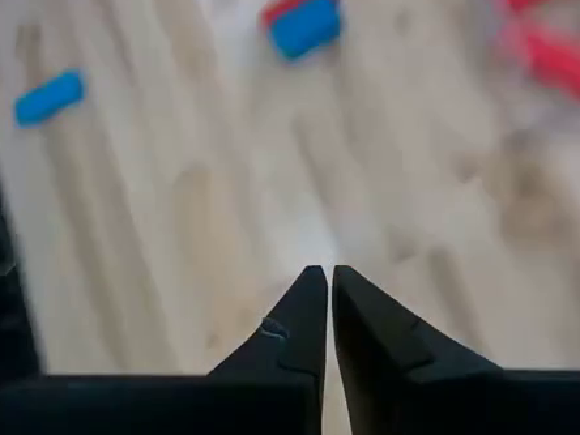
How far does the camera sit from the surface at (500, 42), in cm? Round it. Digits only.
34
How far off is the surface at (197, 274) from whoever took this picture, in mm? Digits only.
400
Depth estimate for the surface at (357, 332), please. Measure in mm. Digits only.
81
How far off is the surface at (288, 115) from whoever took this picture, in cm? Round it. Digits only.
39
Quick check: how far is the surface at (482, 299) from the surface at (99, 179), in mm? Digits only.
376
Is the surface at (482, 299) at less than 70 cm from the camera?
Yes
